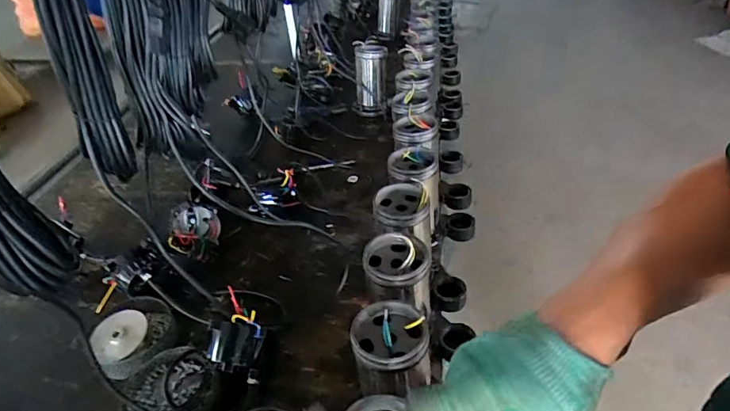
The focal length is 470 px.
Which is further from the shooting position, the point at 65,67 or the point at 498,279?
the point at 498,279

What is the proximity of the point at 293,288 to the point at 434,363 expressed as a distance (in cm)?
29.3

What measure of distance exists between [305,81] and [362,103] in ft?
0.69

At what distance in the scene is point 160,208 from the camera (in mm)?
1082

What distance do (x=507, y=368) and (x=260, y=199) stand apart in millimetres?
732

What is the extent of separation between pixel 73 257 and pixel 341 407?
422 millimetres

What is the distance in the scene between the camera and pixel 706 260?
360mm

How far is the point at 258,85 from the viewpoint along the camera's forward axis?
1243 mm

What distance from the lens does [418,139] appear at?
89.1 cm

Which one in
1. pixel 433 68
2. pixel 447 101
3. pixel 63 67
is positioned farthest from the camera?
pixel 447 101

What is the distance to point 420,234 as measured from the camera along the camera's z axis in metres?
0.73

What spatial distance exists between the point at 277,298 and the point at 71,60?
502 millimetres

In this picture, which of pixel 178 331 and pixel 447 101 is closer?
pixel 178 331

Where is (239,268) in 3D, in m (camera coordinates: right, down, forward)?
(-0.241, 0.122, 0.904)

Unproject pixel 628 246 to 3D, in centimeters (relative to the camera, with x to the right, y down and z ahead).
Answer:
(21.1, 3.3, 37.7)

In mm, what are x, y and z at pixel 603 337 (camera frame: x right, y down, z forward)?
(161, 89, 317)

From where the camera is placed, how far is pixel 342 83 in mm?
1368

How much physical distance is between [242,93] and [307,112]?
0.613 feet

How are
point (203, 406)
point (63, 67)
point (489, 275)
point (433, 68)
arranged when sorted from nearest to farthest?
point (63, 67) < point (203, 406) < point (433, 68) < point (489, 275)

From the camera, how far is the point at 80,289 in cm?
90.5

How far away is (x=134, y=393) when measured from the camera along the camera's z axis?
688 millimetres

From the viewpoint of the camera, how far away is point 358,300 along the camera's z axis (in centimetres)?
82.3

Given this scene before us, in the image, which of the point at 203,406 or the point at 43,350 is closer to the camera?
the point at 203,406
